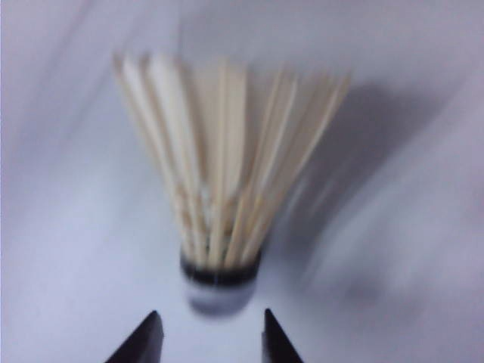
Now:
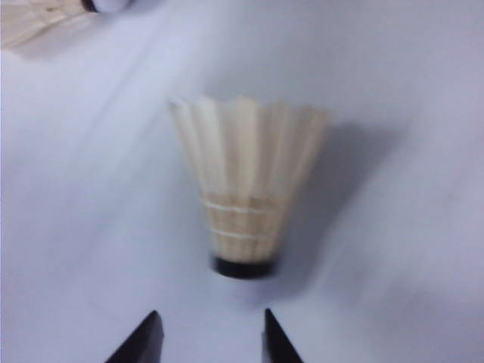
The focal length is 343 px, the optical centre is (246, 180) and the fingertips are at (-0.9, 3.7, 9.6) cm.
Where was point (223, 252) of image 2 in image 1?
[196, 259]
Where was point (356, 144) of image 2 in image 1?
[375, 115]
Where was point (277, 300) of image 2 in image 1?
[258, 303]
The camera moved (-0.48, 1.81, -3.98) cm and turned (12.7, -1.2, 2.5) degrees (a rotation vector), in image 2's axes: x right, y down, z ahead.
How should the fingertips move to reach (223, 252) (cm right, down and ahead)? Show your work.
Match in image 1: (196, 259)
Lens distortion: small
With the camera's turn undone = (196, 259) rotated by (-12.7, 1.2, -2.5) degrees = (205, 347)
Parallax in y = 347 - 252 = 95 px
Pixels from centre = 347 - 180 = 167 px
Depth = (focal length · move down - pixels from centre · move ahead) / parallax = (343 · 1.81 - 167 · (-3.98)) / 95 = (620.83 - (-664.66)) / 95 = 1285.49 / 95 = 13.5 cm
Right of the camera = (x - centre x) · depth / focal length = (223 - 246) · 13.5 / 343 = -0.9 cm
Down from the camera = (y - centre y) · depth / focal length = (252 - 180) · 13.5 / 343 = 2.8 cm
Offset = (right, down, depth) - fingertips = (-0.9, 2.8, 13.5) - (-0.9, 3.7, 9.6) = (0.0, -0.9, 3.9) cm
If I closed now, would that point be between the fingertips? no
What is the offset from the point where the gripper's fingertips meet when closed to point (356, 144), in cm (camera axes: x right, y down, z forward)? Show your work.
Match in image 1: (375, 115)
Lens distortion: small
With the camera's turn undone = (375, 115) rotated by (-12.7, 1.2, -2.5) degrees = (379, 186)
Parallax in y = 186 - 144 = 42 px
Pixels from centre = 186 - 180 = 6 px
Depth = (focal length · move down - pixels from centre · move ahead) / parallax = (343 · 1.81 - 6 · (-3.98)) / 42 = (620.83 - (-23.88)) / 42 = 644.71 / 42 = 15.4 cm
Right of the camera = (x - centre x) · depth / focal length = (356 - 246) · 15.4 / 343 = 4.9 cm
Down from the camera = (y - centre y) · depth / focal length = (144 - 180) · 15.4 / 343 = -1.6 cm
Offset = (right, down, depth) - fingertips = (4.9, -1.6, 15.4) - (-0.9, 3.7, 9.6) = (5.8, -5.3, 5.8) cm
If I closed now, would that point be between the fingertips? no
